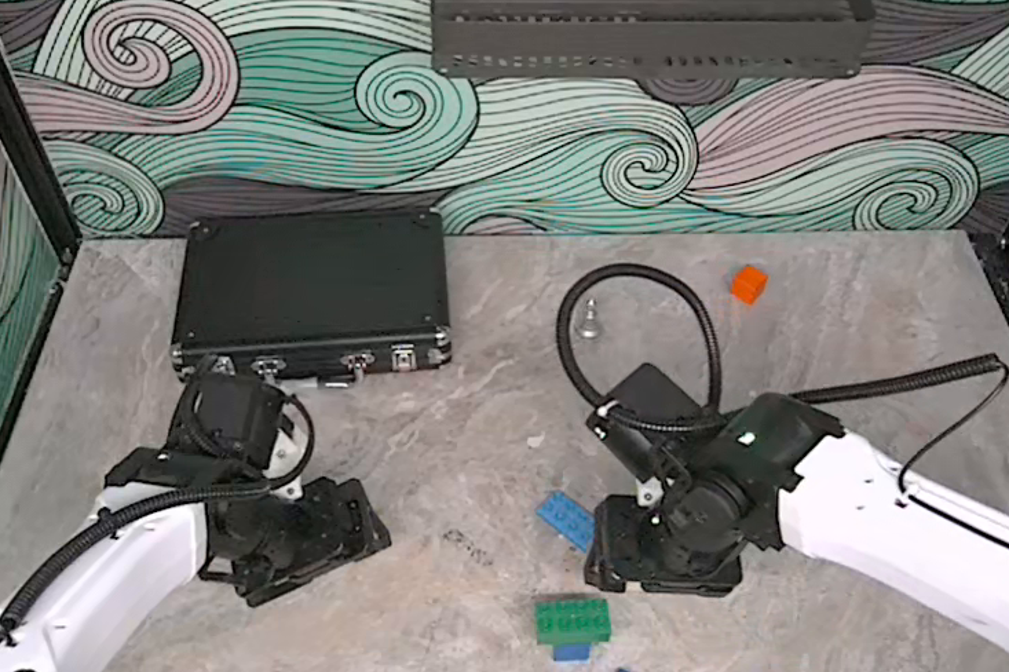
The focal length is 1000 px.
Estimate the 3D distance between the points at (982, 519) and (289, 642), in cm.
62.4
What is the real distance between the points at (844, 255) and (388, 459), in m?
0.61
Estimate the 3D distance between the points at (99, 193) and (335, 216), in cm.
29.4
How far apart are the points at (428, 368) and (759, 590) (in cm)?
40.9
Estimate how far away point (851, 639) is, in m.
0.91
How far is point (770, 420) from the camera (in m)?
0.60
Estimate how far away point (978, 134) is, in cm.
117.9
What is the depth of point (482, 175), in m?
1.20
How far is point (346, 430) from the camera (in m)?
1.06
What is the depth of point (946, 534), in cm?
50.9
